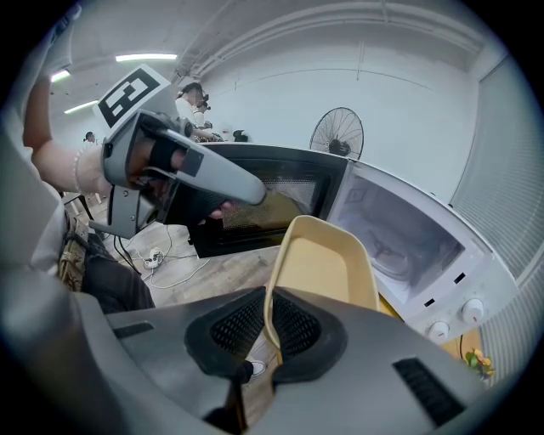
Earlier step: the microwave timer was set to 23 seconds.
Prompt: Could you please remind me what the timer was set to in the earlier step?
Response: 23 seconds

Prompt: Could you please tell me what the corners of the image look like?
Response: Dark, with rounded vignetting

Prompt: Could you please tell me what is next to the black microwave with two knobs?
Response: The microwave with two knobs is actually white, and a yellowish tray is next to it.

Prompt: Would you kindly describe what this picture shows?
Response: A wide-angle view from a gripper shows it holding a yellowish tray near an open white microwave, with another hand-held gripper by the microwave's door.

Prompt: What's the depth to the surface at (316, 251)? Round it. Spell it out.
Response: Seventeen centimetres.

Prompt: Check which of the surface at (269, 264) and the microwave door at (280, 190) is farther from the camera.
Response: The surface at (269, 264).

